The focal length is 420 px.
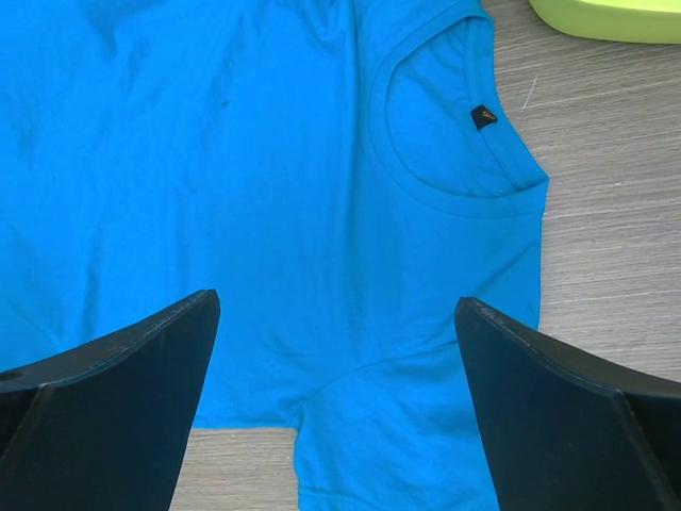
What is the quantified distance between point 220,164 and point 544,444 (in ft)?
1.151

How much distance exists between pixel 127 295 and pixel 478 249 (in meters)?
0.318

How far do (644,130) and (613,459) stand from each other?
332 mm

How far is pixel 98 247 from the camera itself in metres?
0.398

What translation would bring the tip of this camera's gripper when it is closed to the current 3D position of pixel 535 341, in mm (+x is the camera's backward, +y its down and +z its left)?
(51, 2, -49)

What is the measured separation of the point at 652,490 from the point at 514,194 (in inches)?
11.35

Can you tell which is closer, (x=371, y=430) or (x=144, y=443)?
(x=144, y=443)

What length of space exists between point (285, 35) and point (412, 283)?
0.803 feet

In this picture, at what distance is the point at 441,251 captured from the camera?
0.334 m

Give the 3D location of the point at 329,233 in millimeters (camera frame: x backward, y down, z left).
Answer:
(-353, -18, 11)

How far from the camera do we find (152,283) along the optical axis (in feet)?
1.262

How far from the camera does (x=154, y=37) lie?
0.392m

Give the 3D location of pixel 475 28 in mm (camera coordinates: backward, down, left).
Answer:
(-333, -183, -107)

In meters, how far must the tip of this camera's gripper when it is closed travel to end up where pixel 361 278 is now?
0.198

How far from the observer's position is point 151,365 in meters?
0.099

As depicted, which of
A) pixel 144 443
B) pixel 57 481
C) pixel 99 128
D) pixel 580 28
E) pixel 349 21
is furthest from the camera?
pixel 99 128

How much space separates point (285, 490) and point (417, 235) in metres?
0.242

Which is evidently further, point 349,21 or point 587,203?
point 349,21

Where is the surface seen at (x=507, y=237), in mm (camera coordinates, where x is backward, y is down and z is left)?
(-323, -13, -128)

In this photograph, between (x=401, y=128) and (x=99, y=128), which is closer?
(x=401, y=128)

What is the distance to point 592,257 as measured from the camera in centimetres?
31.2

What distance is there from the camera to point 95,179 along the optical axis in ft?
1.318

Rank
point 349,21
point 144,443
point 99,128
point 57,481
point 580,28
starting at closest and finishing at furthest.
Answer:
point 57,481 → point 144,443 → point 580,28 → point 349,21 → point 99,128

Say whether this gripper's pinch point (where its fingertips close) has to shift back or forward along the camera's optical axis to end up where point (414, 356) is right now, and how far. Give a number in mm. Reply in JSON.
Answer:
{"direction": "forward", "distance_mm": 184}

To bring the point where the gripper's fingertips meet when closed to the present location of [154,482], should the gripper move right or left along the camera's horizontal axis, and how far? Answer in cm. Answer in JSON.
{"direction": "left", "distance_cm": 4.3}

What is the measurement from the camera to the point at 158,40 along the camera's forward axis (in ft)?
1.286

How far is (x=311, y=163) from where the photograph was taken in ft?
1.179
